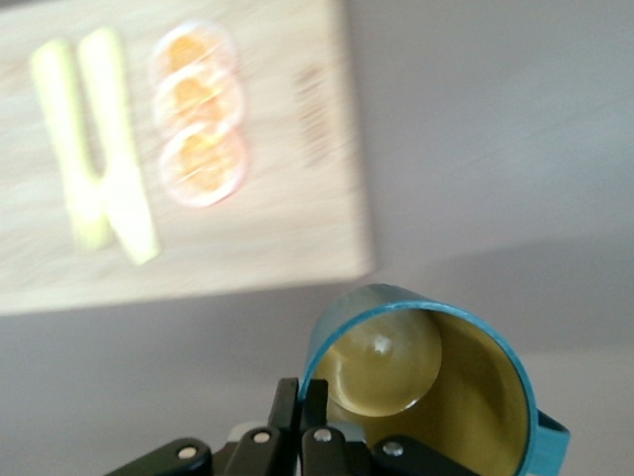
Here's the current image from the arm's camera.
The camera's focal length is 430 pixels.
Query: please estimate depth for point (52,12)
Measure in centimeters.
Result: It's roughly 33.9 centimeters from the lens.
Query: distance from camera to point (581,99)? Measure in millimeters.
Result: Maybe 286 millimeters.
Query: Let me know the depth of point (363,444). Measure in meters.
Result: Roughly 0.119 meters from the viewpoint.
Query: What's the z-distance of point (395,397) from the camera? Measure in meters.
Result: The camera is 0.216 meters from point (395,397).
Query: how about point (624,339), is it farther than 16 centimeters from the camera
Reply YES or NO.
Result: YES
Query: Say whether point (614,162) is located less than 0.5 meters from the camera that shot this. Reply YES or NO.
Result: YES
